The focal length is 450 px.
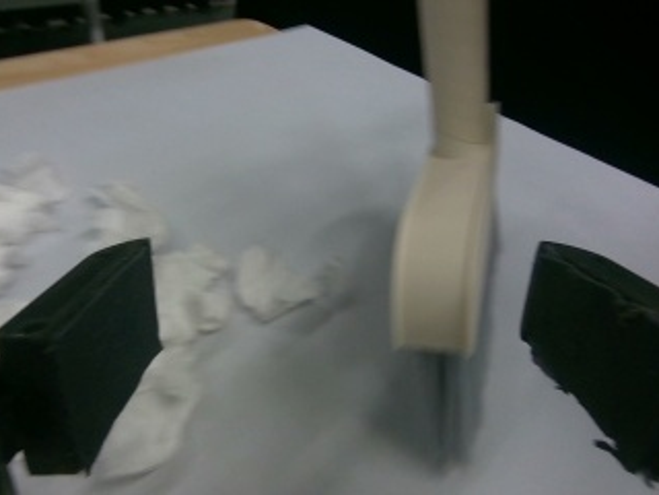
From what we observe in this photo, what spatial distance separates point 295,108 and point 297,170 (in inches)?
3.57

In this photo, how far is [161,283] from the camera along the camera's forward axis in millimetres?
205

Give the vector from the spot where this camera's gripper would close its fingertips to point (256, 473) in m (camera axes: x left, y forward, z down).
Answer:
(0.028, 0.046, 0.074)

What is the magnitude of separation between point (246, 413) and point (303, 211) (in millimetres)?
133

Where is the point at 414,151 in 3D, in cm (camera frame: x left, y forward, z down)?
(-6.5, 34.9, -7.4)

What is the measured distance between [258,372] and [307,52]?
0.373 m

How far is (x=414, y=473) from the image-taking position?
172 mm

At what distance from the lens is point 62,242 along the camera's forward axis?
0.726 ft

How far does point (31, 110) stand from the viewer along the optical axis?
0.993ft

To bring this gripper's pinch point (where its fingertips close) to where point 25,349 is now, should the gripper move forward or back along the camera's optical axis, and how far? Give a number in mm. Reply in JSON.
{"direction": "back", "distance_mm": 57}

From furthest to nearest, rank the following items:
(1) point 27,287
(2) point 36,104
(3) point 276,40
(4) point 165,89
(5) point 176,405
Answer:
(3) point 276,40
(4) point 165,89
(2) point 36,104
(1) point 27,287
(5) point 176,405

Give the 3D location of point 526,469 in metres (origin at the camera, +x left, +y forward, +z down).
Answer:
(-0.078, 0.182, 0.088)

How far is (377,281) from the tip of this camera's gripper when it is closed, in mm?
131

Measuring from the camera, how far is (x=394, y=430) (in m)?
0.183

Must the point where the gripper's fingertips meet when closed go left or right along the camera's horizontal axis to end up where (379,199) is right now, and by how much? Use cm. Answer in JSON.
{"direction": "right", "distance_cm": 3.1}

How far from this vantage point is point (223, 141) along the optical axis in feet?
1.037

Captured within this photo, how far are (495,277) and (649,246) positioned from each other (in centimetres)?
12.7

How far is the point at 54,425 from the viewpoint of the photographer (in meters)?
0.061

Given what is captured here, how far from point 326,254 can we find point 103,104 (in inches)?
8.51

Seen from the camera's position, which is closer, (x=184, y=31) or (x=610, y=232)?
(x=610, y=232)

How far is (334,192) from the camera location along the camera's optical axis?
0.294 meters

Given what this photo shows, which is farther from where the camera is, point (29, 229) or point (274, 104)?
point (274, 104)

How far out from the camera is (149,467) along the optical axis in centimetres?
15.4

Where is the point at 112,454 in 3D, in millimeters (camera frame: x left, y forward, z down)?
(77, 153, 74)

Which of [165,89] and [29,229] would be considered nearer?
[29,229]

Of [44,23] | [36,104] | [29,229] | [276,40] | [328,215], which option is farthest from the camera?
[44,23]

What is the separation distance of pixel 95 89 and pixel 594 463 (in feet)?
1.281
